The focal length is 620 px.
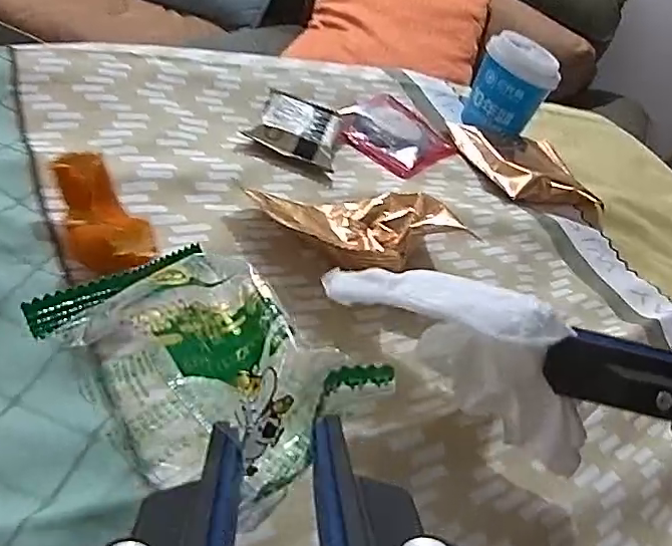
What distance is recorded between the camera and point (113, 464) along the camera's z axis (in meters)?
0.154

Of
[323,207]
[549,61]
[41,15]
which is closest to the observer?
[323,207]

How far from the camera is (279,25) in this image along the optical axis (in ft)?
4.711

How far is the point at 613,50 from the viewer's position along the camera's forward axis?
147.4 cm

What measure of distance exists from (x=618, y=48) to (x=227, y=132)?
1514 millimetres

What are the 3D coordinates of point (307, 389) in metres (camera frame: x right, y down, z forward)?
(-0.006, 0.024, 0.126)

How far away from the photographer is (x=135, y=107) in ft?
0.951

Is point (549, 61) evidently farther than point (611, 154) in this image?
No

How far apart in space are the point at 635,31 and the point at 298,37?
2.948 feet

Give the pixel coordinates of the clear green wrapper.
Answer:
[199, 356]

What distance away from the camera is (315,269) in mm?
251

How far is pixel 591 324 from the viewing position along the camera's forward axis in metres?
0.306

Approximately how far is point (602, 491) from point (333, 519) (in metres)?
0.171

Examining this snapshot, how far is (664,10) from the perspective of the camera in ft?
4.491

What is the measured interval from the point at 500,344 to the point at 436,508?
0.056 metres

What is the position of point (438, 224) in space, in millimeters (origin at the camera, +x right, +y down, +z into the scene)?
(47, -22, 281)

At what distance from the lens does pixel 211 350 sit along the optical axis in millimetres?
120

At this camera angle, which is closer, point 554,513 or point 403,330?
point 554,513
